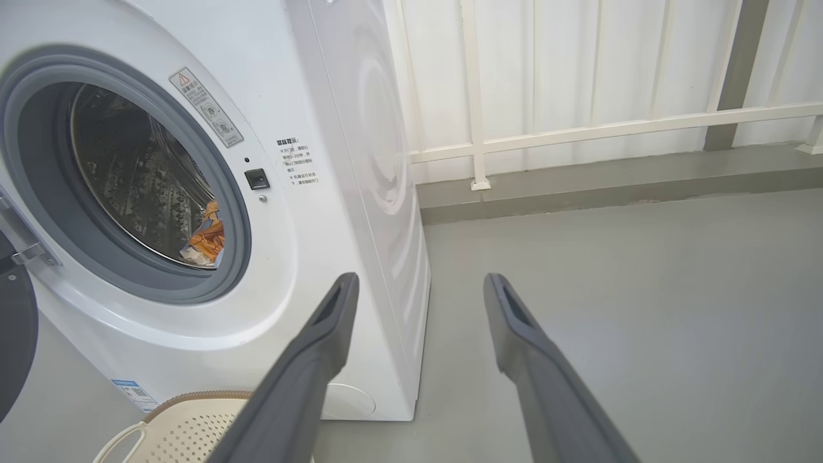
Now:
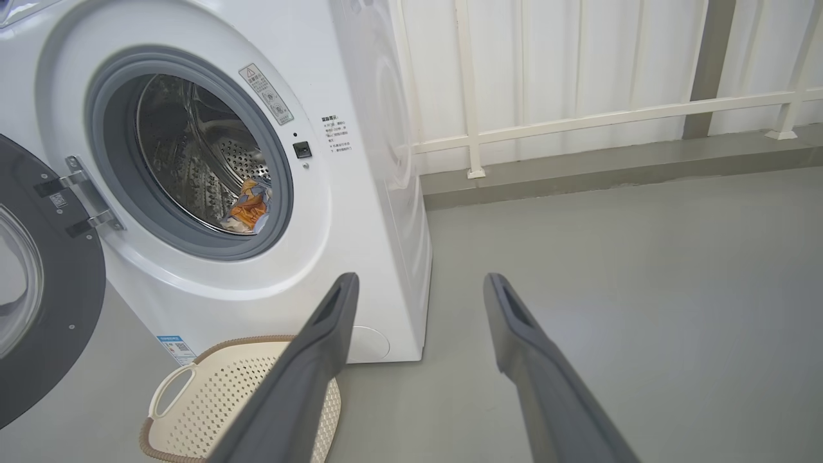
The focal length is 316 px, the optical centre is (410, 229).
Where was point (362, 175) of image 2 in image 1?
[333, 214]
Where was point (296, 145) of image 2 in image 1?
[248, 173]
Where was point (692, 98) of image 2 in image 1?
[719, 107]
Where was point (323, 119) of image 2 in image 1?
[278, 143]
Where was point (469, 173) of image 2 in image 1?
[473, 185]
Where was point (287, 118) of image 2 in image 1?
[235, 139]
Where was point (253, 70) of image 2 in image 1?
[186, 76]
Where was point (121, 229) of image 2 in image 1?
[56, 264]
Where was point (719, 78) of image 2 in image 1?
[746, 85]
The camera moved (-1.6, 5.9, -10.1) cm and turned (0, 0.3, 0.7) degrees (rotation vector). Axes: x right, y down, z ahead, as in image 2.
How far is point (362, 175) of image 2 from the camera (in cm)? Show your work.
Match in image 1: (333, 214)
Lens distortion: small
Without the rotation = (333, 214) rotated by (0, -0.3, -0.7) degrees = (331, 215)
Parallax in y = 215 - 175 = 40 px
Pixels from centre = 215 - 229 = -14 px
Depth = (focal length × move down - pixels from centre × move ahead) / parallax = (316 × 5.9 - (-14) × (-10.1)) / 40 = (1864.4 - 141.4) / 40 = 1723 / 40 = 43.1 cm
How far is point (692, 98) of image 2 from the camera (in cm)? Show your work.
Match in image 1: (719, 107)
Lens distortion: too large to triangulate
Depth by eye ≈ 106.6 cm
